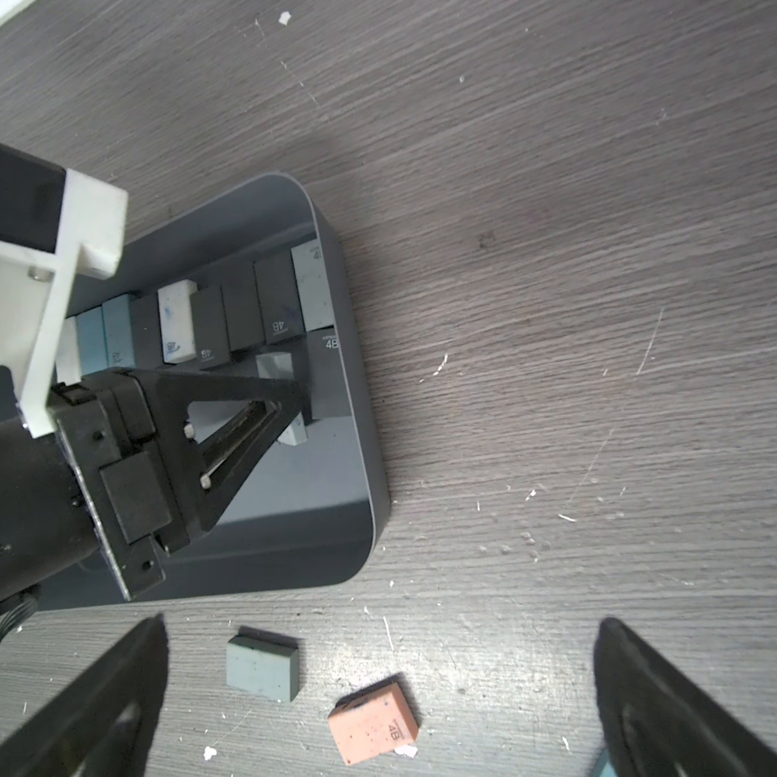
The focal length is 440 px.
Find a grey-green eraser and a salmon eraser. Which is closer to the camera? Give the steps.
Grey-green eraser: pixel (260, 664), depth ≈ 25.9 cm
Salmon eraser: pixel (373, 723), depth ≈ 23.1 cm
Compare the depths: 23.1 < 25.9
Closer to the camera: salmon eraser
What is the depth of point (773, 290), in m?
0.17
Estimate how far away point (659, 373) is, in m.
0.19
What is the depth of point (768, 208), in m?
0.18
